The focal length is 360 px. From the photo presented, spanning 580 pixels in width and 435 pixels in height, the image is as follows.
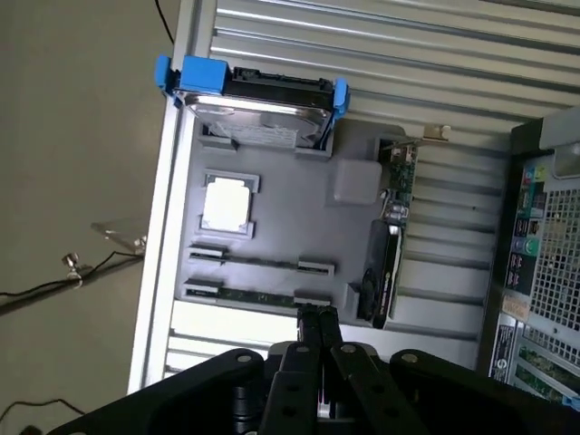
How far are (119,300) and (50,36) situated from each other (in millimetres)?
944

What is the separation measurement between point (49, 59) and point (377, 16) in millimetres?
1306

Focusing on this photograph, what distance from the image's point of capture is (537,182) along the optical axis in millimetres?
333

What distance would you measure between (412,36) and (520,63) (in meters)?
0.116

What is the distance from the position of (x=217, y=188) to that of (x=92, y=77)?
115.9cm

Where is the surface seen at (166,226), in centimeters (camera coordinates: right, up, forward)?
(-13.1, -0.5, 37.9)

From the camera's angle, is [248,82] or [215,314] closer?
[248,82]

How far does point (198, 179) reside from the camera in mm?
365

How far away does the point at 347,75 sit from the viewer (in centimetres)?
37.1

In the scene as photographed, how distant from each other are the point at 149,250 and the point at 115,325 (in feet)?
3.338

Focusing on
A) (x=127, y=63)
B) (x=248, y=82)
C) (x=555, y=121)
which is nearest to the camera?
(x=248, y=82)

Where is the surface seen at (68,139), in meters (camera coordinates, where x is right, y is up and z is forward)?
(-0.766, 0.286, 1.225)

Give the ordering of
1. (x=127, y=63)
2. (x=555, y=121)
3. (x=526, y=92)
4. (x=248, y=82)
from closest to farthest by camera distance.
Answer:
(x=248, y=82)
(x=555, y=121)
(x=526, y=92)
(x=127, y=63)

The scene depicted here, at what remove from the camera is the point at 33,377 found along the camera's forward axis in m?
1.227

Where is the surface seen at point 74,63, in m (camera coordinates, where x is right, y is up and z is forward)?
(-0.743, 0.546, 1.221)

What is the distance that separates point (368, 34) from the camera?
37.0 cm

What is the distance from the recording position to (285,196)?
0.365 m

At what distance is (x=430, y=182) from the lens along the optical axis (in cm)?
37.5

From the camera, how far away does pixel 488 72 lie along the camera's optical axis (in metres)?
0.369

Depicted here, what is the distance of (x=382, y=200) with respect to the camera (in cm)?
32.6

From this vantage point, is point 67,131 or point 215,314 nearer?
point 215,314

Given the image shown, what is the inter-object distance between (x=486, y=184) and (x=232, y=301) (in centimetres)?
29.3

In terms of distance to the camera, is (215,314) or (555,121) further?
(215,314)
